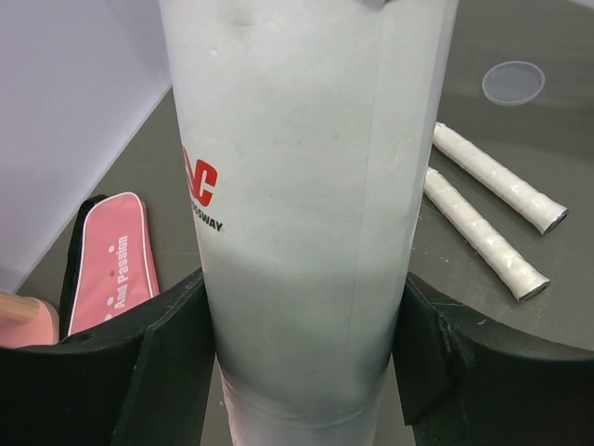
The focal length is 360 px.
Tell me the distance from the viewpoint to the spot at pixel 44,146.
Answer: Estimated at 574 millimeters.
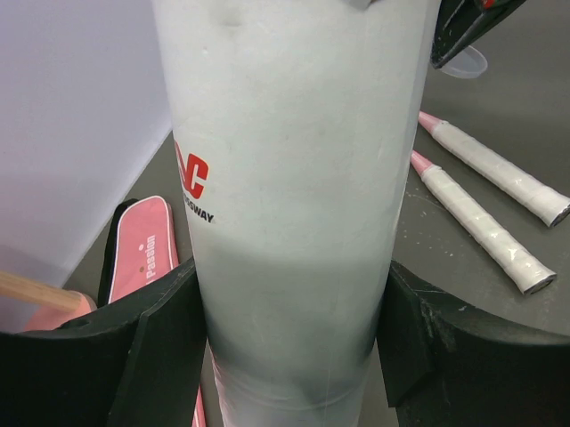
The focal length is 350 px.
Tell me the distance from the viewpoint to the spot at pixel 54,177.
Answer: Estimated at 597 millimeters.
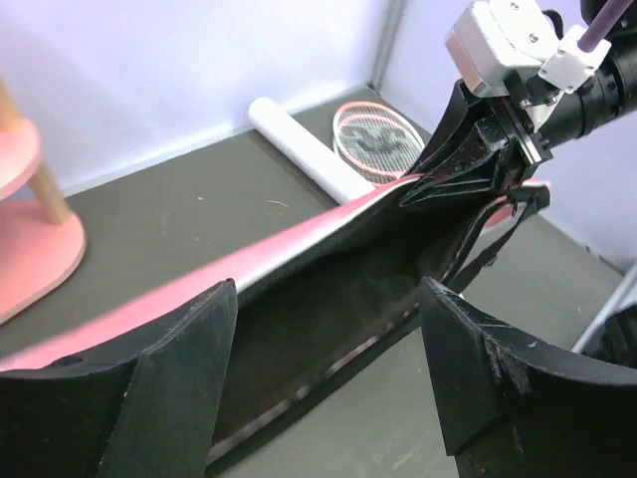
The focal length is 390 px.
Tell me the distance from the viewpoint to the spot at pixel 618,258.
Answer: Estimated at 781 millimeters.
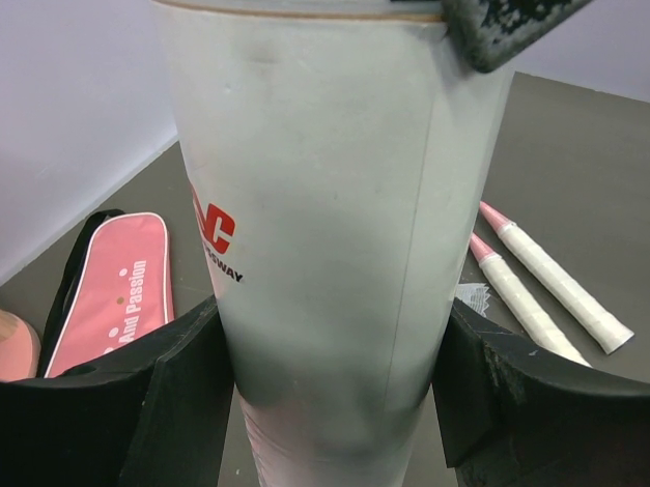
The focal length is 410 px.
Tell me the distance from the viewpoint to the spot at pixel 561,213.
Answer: Estimated at 484 millimeters.
